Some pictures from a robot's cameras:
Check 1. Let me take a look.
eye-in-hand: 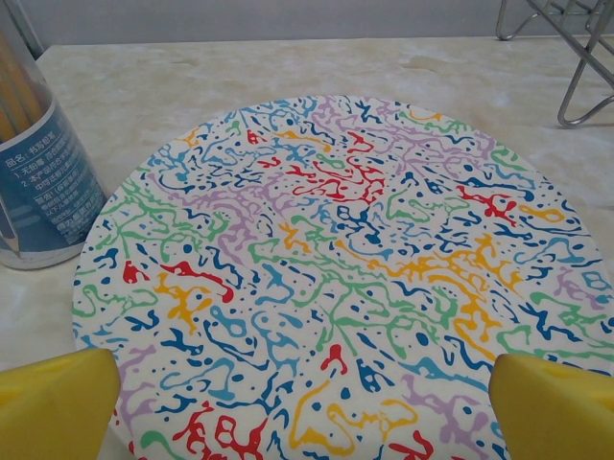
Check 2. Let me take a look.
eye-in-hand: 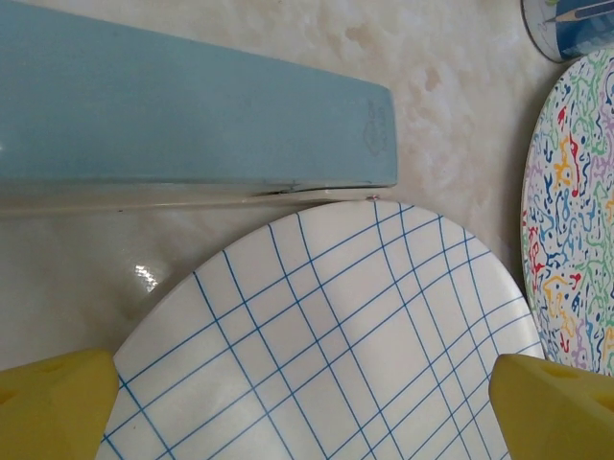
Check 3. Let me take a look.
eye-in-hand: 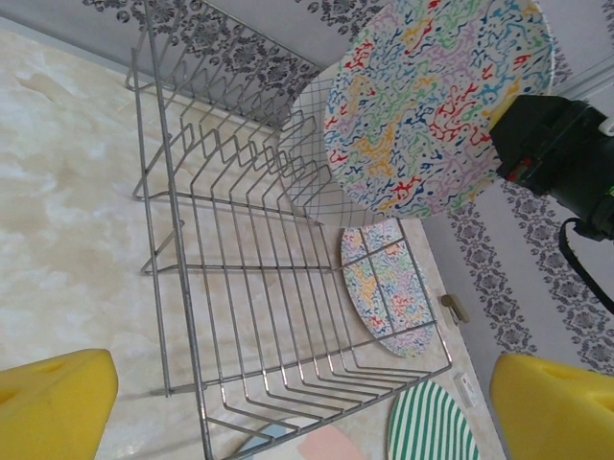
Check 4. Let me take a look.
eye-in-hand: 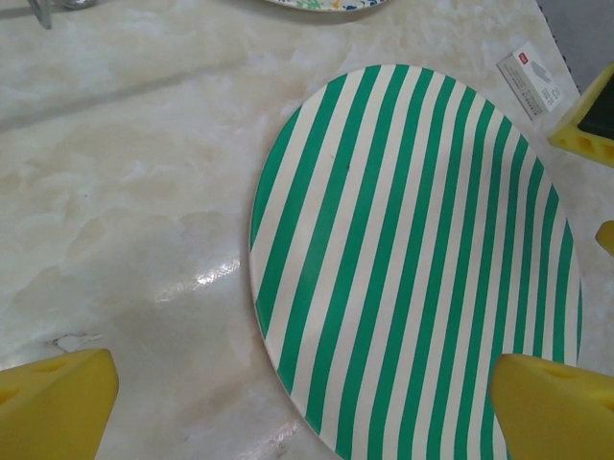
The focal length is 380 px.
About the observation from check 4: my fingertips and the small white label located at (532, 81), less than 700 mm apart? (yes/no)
yes

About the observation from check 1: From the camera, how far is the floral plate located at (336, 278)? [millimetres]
Close to 183 mm.

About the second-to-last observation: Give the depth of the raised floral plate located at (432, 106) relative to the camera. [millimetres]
It's about 371 mm away.

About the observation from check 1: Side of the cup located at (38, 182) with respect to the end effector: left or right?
The answer is left.

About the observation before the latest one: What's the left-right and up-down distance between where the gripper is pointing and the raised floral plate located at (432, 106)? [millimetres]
The offset is 127 mm to the right and 21 mm up.

